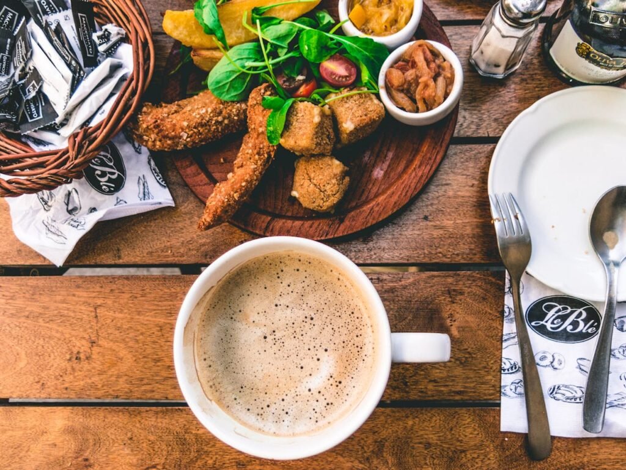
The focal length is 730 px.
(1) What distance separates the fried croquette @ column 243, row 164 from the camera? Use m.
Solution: around 0.503 meters
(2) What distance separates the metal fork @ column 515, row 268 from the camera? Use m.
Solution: around 0.492 meters
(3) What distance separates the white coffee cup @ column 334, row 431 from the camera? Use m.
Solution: around 0.440 meters
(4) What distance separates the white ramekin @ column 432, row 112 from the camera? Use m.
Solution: around 0.484 meters
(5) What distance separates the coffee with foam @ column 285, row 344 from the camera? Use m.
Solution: around 0.462 meters
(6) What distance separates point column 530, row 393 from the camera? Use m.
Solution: around 0.491 meters
